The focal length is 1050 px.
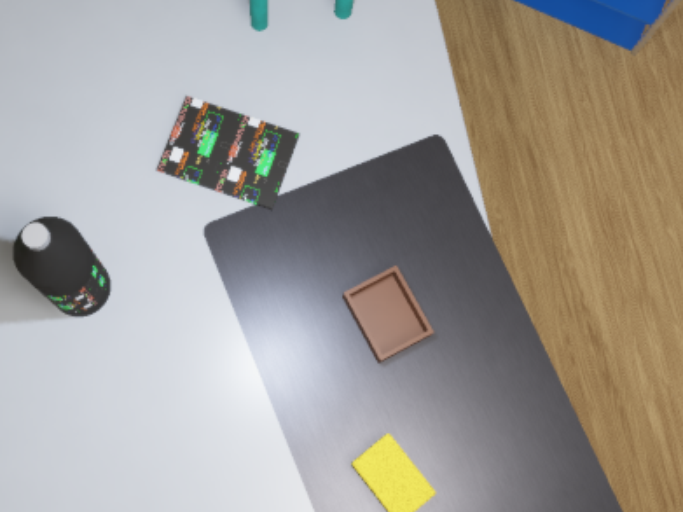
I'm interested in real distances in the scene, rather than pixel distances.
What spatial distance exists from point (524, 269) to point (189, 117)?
3.198 feet

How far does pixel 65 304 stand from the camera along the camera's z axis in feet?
4.624

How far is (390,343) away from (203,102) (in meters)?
0.459

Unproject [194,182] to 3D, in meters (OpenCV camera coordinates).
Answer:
(-0.219, -0.109, 1.551)

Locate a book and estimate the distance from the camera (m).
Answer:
[227,152], 1.564 m

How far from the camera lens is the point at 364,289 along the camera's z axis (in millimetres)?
1531

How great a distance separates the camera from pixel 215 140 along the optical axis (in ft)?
5.141

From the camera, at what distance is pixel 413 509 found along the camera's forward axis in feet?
4.753

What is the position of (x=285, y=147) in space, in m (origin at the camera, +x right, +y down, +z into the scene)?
(-0.084, -0.163, 1.572)

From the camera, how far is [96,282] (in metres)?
1.408

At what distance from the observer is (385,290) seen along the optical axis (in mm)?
1539

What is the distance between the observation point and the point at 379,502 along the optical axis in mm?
1473

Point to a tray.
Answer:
(386,313)

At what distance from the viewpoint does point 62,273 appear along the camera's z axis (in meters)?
1.272

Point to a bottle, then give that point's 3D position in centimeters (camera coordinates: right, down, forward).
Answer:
(62, 266), at (-34.0, 1.3, 126.5)
